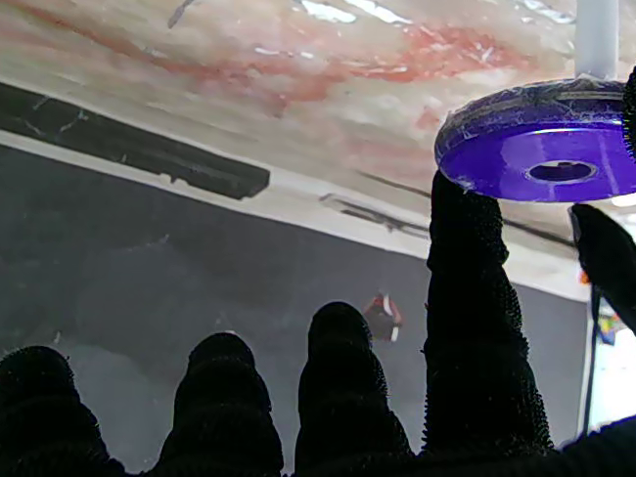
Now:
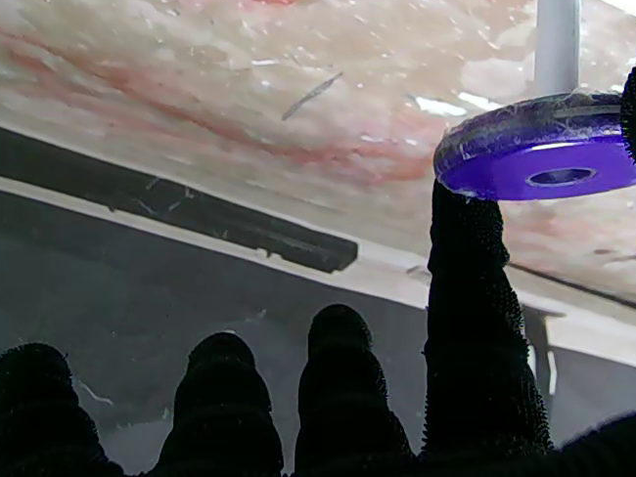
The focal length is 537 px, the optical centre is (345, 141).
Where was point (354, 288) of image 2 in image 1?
[265, 215]
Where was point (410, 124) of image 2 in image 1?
[302, 33]
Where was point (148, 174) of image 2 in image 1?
[35, 93]
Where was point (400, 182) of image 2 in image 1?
[304, 103]
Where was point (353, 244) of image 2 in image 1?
[265, 172]
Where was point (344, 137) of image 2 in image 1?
[238, 49]
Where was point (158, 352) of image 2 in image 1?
[49, 277]
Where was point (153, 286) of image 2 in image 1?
[42, 210]
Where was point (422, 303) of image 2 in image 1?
[334, 229]
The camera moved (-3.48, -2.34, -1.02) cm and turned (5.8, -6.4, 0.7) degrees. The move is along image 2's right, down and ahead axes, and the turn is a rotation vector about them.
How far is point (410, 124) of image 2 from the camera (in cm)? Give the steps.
Match in image 1: (302, 33)
Lens distortion: small
With the camera's turn undone = (302, 33) rotated by (-5.8, 6.4, -0.7) degrees = (361, 89)
Disparity in x = 361 - 410 = -49 px
Pixels from centre = 361 - 345 = 16 px
Depth = (focal length · move right - pixels from centre · move ahead) / disparity = (537 · (-3.48) - 16 · (-1.02)) / (-49) = (-1868.76 - (-16.32)) / (-49) = -1852.44 / (-49) = 37.8 cm
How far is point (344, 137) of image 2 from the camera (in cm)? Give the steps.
Match in image 1: (238, 49)
Lens distortion: small
With the camera's turn undone = (238, 49) rotated by (-5.8, 6.4, -0.7) degrees = (299, 106)
Disparity in x = 299 - 344 = -45 px
Pixels from centre = 299 - 345 = -46 px
Depth = (focal length · move right - pixels from centre · move ahead) / disparity = (537 · (-3.48) - (-46) · (-1.02)) / (-45) = (-1868.76 - 46.92) / (-45) = -1915.68 / (-45) = 42.6 cm
